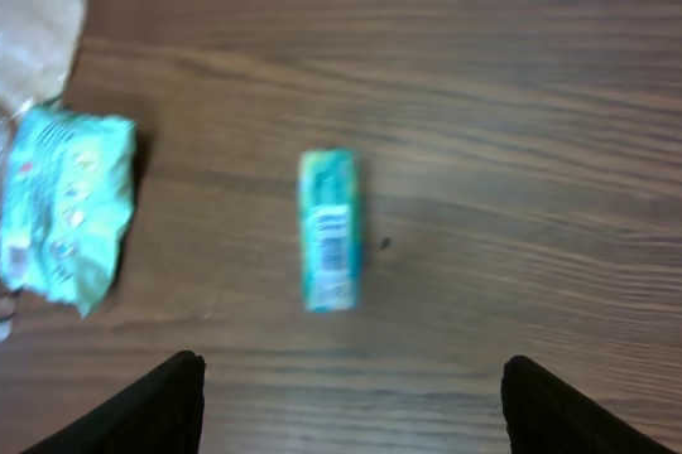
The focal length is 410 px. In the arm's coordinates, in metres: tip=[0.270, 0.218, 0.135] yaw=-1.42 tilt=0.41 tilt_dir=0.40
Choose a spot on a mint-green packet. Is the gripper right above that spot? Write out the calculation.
Mint-green packet: pixel (67, 209)
Spot straight below the gripper: (390, 277)
Error right in the image ≈ -0.185 m
Error up in the image ≈ 0.038 m
Image right, in the arm's axes = (cos(yaw), sin(yaw)) = (cos(-1.42), sin(-1.42)) = (0.150, -0.989)
Image up, in the arm's axes = (-sin(yaw), cos(yaw)) = (0.989, 0.150)
Move = error right × image right + error up × image up = -0.185 × (0.150, -0.989) + 0.038 × (0.989, 0.150) = (0.010, 0.189) m
Goal = tip + move = (0.270, 0.218) + (0.010, 0.189) = (0.280, 0.407) m
Distance to move = √(0.010² + 0.189²) = 0.189 m
Lined up (within 0.02 m)? 0.189 ≥ 0.02, so no
